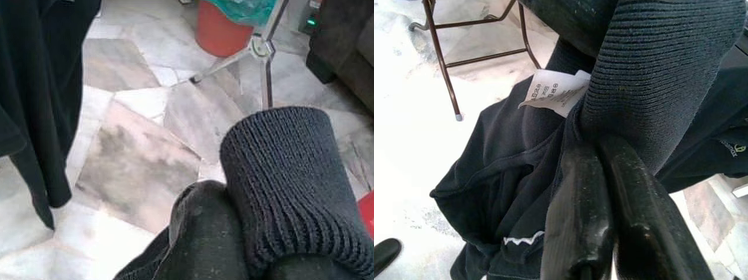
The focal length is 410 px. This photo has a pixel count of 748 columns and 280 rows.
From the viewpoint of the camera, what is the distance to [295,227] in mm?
62

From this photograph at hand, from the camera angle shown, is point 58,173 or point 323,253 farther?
point 58,173

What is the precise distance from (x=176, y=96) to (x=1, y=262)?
0.706 meters

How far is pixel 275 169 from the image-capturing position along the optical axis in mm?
73

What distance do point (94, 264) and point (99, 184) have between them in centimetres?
21.8

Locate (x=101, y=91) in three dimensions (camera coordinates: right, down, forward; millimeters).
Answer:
(-261, -146, 1270)

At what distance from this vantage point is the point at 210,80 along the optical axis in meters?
1.413

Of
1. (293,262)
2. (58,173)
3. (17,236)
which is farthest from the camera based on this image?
(17,236)

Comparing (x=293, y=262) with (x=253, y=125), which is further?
(x=253, y=125)

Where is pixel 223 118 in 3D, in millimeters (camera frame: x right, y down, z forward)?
(123, -71, 1315)

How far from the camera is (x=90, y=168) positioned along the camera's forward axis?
1.098m

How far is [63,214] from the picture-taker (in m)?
1.002

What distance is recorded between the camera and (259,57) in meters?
1.121

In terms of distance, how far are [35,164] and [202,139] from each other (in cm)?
63.6

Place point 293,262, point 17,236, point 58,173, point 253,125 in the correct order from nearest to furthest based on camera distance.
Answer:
point 293,262, point 253,125, point 58,173, point 17,236

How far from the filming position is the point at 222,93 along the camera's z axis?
4.549 ft

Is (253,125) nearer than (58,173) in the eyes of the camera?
Yes

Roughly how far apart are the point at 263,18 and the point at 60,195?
0.878 meters

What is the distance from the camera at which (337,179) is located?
75mm

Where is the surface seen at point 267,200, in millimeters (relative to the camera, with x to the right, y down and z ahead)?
(14, 10, 68)

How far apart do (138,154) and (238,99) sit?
0.431m

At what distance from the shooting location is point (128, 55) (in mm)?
1396

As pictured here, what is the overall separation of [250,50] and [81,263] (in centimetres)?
71.6
